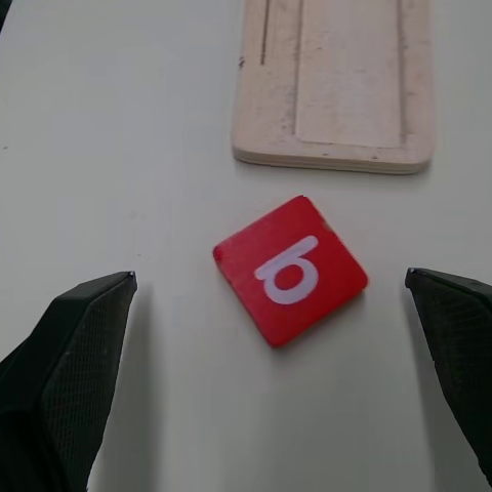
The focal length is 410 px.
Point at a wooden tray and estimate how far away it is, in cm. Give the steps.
Pixel: (336, 89)
Endpoints: (239, 86), (432, 86)
Apparent size = 432 − 239 = 193 px
Actual size ≈ 6.0 cm
Distance from the camera = focal length × actual size ÷ apparent size = 410 × 6.0 ÷ 193 = 12.7 cm
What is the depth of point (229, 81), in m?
0.135
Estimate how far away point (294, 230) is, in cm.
10.9
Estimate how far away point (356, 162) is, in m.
0.119
